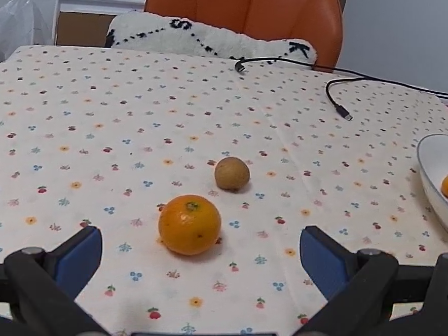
**The small brown round fruit at 231,174 — depth? Report lengths in centimetres. A rough figure will do. Write numbers in words.**
Twenty-nine centimetres

**how wide the small brown round fruit at 231,174 is? Report lengths in centimetres. A rough figure will do. Write numbers in words.**
Three centimetres

**What's the straight distance from the orange chair at 248,7 over to the small brown round fruit at 231,174? Report lengths in centimetres. A rough figure will do. Write numbers in words.**
Seventy-three centimetres

